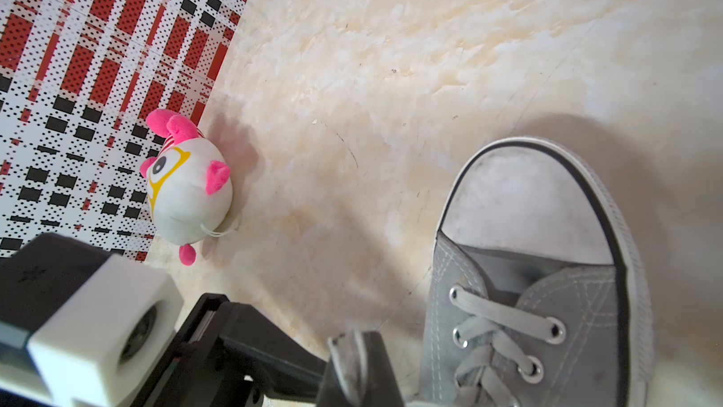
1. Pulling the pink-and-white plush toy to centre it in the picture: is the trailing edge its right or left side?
left
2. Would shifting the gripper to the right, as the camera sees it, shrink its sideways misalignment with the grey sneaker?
yes
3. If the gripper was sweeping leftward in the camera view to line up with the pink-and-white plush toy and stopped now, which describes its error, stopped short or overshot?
stopped short
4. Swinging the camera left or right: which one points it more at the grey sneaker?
right
